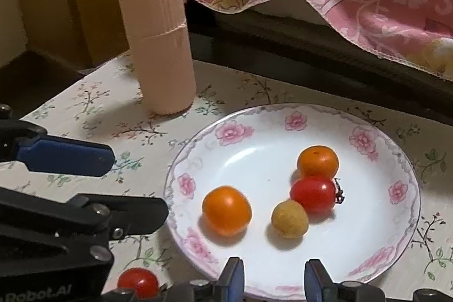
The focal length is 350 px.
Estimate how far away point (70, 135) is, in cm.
33.3
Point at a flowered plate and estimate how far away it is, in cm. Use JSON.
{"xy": [250, 150], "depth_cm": 30.2}
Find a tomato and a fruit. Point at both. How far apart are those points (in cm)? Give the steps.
Tomato: pixel (317, 159), depth ≈ 26.4 cm
Fruit: pixel (226, 210), depth ≈ 22.9 cm
Offset across the image ≈ 7.4 cm
Depth offset = 26.4 - 22.9 = 3.5 cm
Straight-line distance = √(offset across the image² + depth offset²) = √(7.4² + 3.5²) = 8.2 cm
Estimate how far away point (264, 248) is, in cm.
24.2
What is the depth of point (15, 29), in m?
0.799
